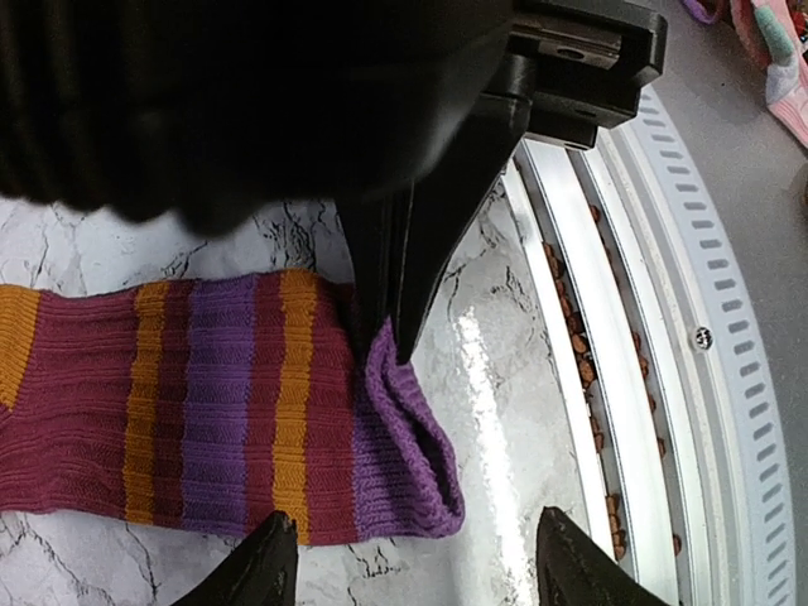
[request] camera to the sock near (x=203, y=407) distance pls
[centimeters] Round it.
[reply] Approximately 12cm.
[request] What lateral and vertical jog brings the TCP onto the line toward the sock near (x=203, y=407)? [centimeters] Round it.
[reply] 7cm left / 1cm up.
